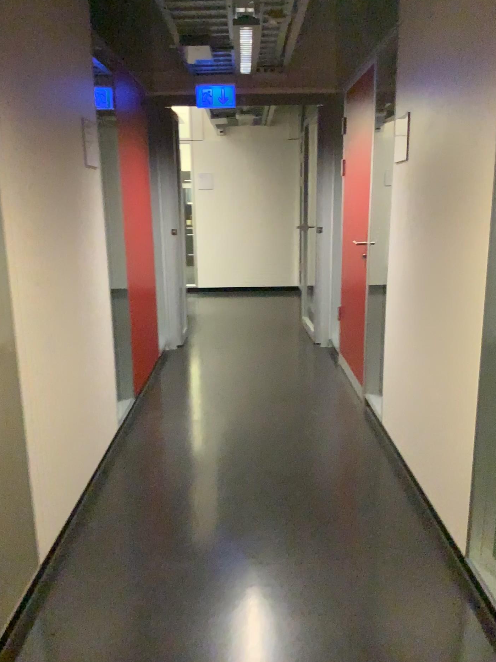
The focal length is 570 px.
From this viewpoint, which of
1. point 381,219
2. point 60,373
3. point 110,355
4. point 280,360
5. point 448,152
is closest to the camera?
point 448,152

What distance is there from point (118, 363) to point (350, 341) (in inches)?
60.8

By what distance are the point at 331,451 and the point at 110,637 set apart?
5.17 feet

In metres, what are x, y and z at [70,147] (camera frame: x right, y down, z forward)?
(-0.76, -0.79, 2.41)

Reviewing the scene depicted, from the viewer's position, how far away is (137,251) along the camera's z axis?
3.83 m

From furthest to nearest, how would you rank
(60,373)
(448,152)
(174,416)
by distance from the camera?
(174,416) → (60,373) → (448,152)

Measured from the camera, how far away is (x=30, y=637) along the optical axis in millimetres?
1789

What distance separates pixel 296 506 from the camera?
8.24ft

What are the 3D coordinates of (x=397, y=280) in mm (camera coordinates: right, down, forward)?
(754, -253, 2841)

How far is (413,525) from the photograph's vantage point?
2.37 m

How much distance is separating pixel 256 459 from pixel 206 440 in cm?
38

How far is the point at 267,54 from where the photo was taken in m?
3.86

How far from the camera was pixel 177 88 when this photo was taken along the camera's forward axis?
15.4 feet

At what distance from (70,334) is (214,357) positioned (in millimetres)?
2525

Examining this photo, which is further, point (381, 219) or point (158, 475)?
point (381, 219)

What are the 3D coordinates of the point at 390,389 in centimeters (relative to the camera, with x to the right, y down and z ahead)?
(71, 30, 284)

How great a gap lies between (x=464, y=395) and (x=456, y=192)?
0.70 meters

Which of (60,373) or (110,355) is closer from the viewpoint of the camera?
(60,373)

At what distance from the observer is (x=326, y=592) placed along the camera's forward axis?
6.44ft

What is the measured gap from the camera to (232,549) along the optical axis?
7.24ft

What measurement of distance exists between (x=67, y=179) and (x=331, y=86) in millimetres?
3032

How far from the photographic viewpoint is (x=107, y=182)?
10.5 ft

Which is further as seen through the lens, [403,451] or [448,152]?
[403,451]
